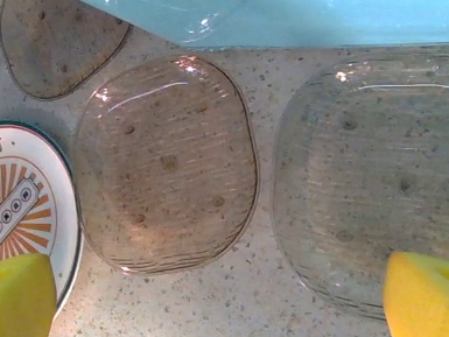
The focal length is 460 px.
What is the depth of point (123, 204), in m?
0.34
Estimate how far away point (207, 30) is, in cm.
26.8
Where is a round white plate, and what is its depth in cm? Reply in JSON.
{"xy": [1, 201], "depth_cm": 39.1}
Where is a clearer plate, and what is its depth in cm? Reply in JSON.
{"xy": [165, 161], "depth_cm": 32.8}
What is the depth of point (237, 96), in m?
0.31
